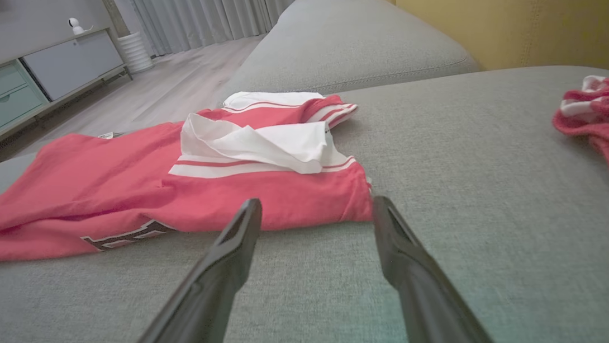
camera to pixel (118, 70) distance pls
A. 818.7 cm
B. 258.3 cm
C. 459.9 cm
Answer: B.
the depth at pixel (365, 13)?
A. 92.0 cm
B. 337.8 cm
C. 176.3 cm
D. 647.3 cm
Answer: A.
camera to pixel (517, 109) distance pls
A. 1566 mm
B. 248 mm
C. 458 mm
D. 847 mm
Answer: B.
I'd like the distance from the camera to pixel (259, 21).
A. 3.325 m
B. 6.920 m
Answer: A.
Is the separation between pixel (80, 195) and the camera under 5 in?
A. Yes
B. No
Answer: B.
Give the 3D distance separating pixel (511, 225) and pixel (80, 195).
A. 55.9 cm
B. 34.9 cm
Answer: B.
